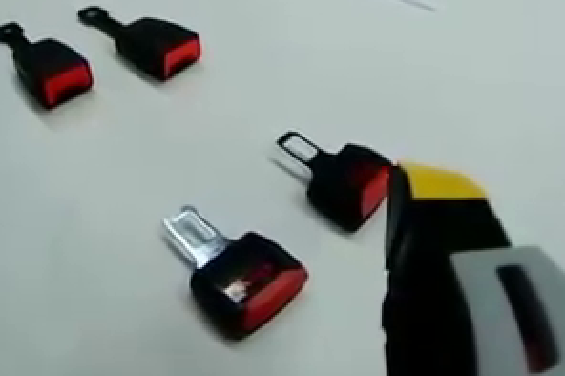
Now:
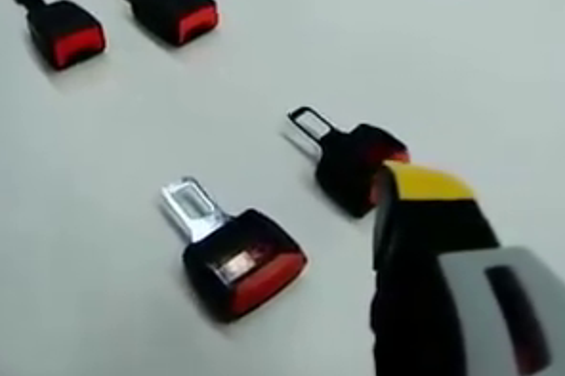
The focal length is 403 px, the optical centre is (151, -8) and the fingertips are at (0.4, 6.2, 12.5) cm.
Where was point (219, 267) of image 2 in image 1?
[227, 287]
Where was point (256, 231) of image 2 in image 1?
[258, 253]
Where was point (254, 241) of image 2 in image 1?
[257, 262]
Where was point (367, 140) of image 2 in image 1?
[354, 159]
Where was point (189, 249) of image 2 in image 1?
[196, 274]
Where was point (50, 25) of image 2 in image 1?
[37, 64]
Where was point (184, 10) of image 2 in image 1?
[168, 45]
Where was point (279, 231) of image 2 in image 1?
[280, 251]
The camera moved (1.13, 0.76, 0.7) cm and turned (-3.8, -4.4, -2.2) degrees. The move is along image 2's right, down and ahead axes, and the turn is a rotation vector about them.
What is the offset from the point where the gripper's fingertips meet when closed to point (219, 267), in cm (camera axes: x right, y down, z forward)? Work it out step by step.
Same point in image 1: (227, 287)
Lens distortion: large, but it has little effect on this depth
Corrected for the turn = (227, 287) rotated by (3.8, 4.4, 2.2) degrees = (245, 255)
Parallax in x = 245 - 219 = 26 px
Pixels from centre = 245 - 151 = 94 px
Depth = (focal length * move right - pixels from centre * move ahead) / parallax = (403 * 1.13 - 94 * 0.7) / 26 = (455.39 - 65.8) / 26 = 389.59 / 26 = 15.0 cm
Right of the camera ~ 3.1 cm
Down from the camera ~ 12.5 cm
Offset = (right, down, depth) - fingertips = (3.1, 12.5, 15.0) - (0.4, 6.2, 12.5) = (2.7, 6.3, 2.5) cm
Between the fingers? no
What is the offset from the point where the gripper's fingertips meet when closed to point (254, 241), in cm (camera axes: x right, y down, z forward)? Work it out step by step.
Same point in image 1: (257, 262)
Lens distortion: large, but it has little effect on this depth
Corrected for the turn = (257, 262) rotated by (3.8, 4.4, 2.2) degrees = (276, 235)
Parallax in x = 276 - 254 = 22 px
Pixels from centre = 276 - 151 = 125 px
Depth = (focal length * move right - pixels from centre * move ahead) / parallax = (403 * 1.13 - 125 * 0.7) / 22 = (455.39 - 87.5) / 22 = 367.89 / 22 = 16.7 cm
Right of the camera ~ 5.1 cm
Down from the camera ~ 12.3 cm
Offset = (right, down, depth) - fingertips = (5.1, 12.3, 16.7) - (0.4, 6.2, 12.5) = (4.7, 6.1, 4.2) cm
Between the fingers? no
